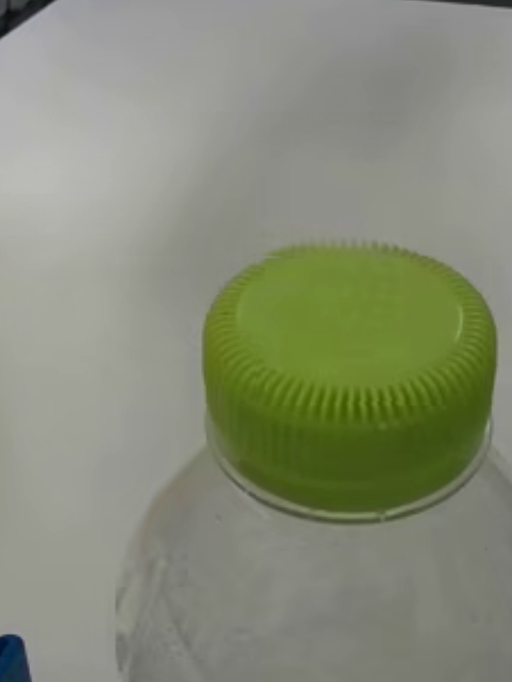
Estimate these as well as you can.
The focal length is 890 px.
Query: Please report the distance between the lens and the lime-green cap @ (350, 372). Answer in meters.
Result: about 0.084 meters
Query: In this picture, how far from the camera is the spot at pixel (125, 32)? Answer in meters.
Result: about 0.744 meters
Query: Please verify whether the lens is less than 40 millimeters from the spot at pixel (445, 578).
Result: no
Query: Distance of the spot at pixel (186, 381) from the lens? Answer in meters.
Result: about 0.404 meters
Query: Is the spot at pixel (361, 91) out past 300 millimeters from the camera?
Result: yes
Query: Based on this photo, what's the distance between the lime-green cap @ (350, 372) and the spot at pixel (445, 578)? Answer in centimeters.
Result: about 2.9 centimeters
